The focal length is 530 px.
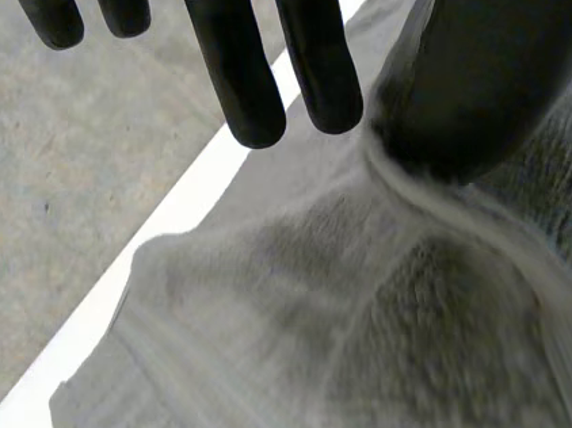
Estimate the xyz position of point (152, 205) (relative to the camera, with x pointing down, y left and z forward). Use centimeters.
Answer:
(-1.1, 16.6, 66.1)

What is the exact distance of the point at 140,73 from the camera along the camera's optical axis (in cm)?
64.2

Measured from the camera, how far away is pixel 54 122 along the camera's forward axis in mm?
608

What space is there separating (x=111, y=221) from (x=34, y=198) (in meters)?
0.090

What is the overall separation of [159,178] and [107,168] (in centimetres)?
6.3

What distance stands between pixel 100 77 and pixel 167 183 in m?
0.149

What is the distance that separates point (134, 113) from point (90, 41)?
0.097 meters

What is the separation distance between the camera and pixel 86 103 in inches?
24.38

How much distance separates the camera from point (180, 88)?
2.177 ft

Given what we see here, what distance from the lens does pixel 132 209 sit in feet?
2.142

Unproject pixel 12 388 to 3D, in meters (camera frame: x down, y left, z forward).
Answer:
(0.198, 0.310, 0.610)

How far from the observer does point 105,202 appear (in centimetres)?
63.9

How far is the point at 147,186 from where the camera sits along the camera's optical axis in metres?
0.658

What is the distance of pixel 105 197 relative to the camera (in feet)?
2.096

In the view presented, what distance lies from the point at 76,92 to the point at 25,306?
0.836 ft

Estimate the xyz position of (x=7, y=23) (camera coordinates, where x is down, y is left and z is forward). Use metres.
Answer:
(-0.212, 0.310, 0.577)

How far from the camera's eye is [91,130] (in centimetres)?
62.5
